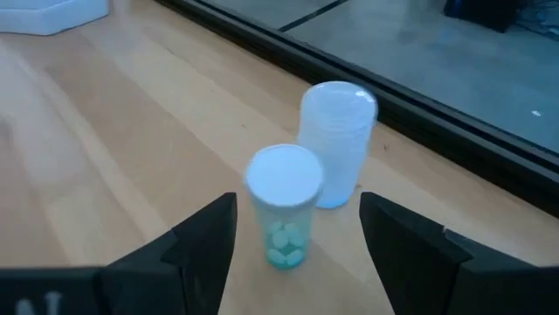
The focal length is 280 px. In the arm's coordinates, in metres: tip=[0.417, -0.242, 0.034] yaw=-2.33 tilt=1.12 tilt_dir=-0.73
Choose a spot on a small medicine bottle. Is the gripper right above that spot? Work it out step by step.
Small medicine bottle: pixel (283, 210)
Going straight down, the gripper lands at: (305, 203)
Offset right in the picture ≈ -0.007 m
Offset up in the picture ≈ -0.011 m
Picture right, in the arm's axes = (cos(yaw), sin(yaw)) = (cos(-2.33), sin(-2.33)) = (-0.688, -0.725)
Picture up, in the arm's axes = (-sin(yaw), cos(yaw)) = (0.725, -0.688)
Move = offset right × picture right + offset up × picture up = -0.007 × (-0.688, -0.725) + (-0.011) × (0.725, -0.688) = (-0.003, 0.013) m
Target = tip + move = (0.417, -0.242) + (-0.003, 0.013) = (0.414, -0.229) m
Length of the move = √((-0.003)² + 0.013²) = 0.013 m
Lined up (within 0.02 m)? 0.013 < 0.02, so yes
